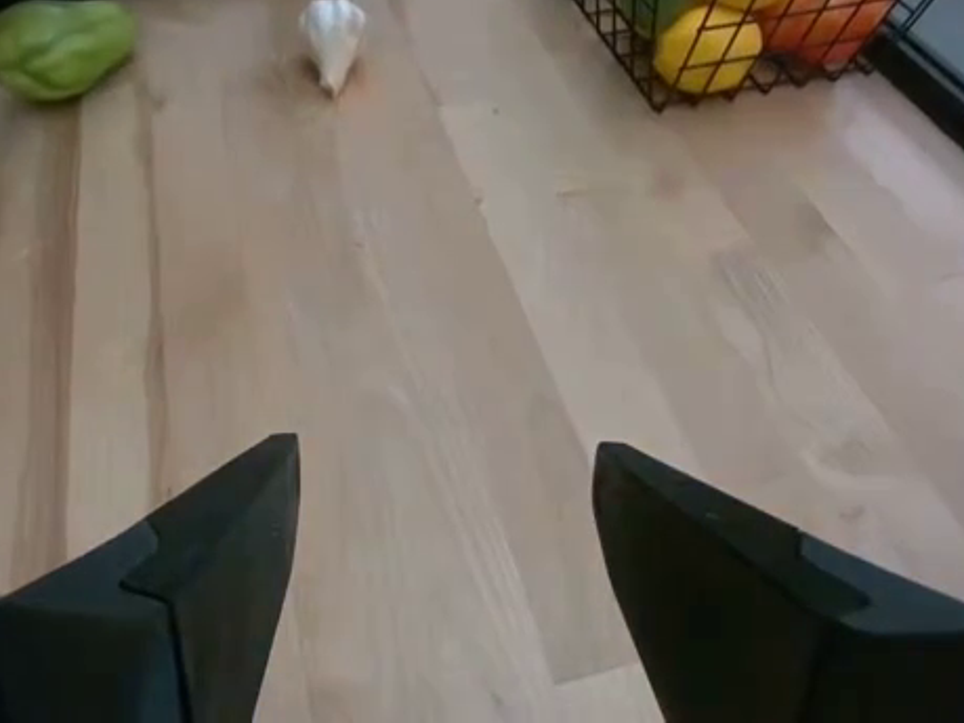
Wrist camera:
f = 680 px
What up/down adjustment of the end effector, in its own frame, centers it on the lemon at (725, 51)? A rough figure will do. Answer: It's 8 centimetres up in the gripper's frame.
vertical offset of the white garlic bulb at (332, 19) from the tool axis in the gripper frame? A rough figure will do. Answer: Move 10 centimetres up.
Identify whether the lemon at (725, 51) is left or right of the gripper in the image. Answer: Right.
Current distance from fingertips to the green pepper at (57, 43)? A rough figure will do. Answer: The green pepper at (57, 43) is 45 centimetres away.
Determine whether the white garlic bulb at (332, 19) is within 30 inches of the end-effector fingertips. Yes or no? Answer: yes
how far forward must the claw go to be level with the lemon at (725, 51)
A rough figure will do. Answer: 36 centimetres more.
